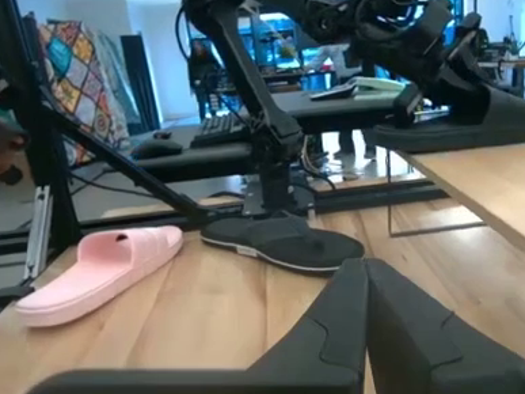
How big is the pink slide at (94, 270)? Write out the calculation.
Real span ≈ 20.2 cm
Edge pixels: (23, 318), (159, 227)
Span in the image = √((159 - 23)² + (318 - 227)²) = 164 px
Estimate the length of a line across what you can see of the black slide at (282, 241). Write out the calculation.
Real span ≈ 7.1 cm
Edge pixels: (276, 264), (291, 216)
Span in the image = √((291 - 276)² + (264 - 216)²) = 50 px
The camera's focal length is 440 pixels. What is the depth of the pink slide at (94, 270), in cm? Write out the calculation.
Depth = focal length × real span / span in the image = 440 × 20.2 / 164 = 54.2 cm
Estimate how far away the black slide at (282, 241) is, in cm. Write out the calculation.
Depth = focal length × real span / span in the image = 440 × 7.1 / 50 = 62.5 cm
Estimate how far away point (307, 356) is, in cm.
6.1
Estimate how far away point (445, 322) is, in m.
0.072
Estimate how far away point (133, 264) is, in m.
0.583
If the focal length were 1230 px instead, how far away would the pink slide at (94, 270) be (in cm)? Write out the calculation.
Depth = focal length × real span / span in the image = 1230 × 20.2 / 164 = 151.5 cm
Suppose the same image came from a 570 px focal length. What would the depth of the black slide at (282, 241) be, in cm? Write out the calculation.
Depth = focal length × real span / span in the image = 570 × 7.1 / 50 = 80.9 cm
